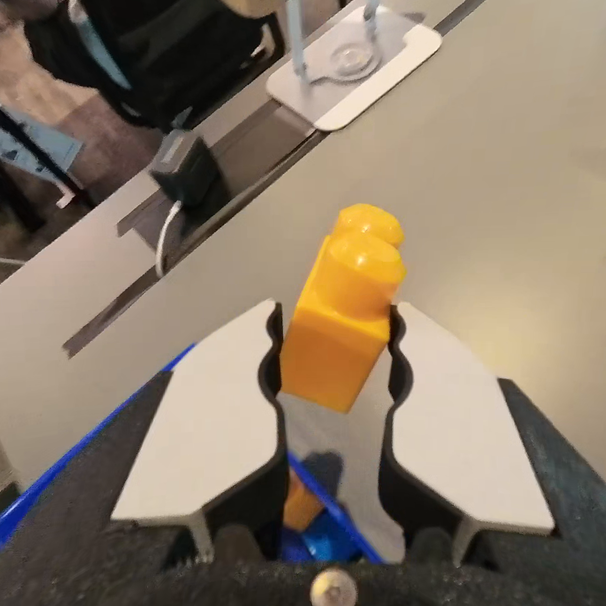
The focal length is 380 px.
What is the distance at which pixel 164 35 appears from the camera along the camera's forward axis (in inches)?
43.28

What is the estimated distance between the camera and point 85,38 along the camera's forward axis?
112.1 centimetres

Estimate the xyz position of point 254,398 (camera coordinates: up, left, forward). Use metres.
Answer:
(-0.022, 0.010, 0.085)

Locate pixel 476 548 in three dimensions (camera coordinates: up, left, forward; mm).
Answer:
(-41, -29, 57)

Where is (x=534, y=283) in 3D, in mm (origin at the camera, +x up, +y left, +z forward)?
(18, -241, 371)

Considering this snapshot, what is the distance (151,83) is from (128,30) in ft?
0.408

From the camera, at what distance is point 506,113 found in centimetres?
47.5

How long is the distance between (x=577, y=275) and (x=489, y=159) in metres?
0.176

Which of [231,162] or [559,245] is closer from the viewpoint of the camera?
[559,245]

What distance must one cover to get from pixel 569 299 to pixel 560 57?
1.148ft

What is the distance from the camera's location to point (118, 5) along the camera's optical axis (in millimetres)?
990

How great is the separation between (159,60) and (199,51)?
12.1cm

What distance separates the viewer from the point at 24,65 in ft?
7.711

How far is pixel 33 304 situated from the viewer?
1.737 ft

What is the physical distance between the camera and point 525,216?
1.335 ft

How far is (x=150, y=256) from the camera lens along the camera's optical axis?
1.693ft

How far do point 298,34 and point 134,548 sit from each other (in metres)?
0.586

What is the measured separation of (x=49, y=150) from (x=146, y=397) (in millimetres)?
1754

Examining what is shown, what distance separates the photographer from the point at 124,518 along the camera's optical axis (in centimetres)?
6.1

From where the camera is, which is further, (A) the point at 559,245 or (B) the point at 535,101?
(B) the point at 535,101
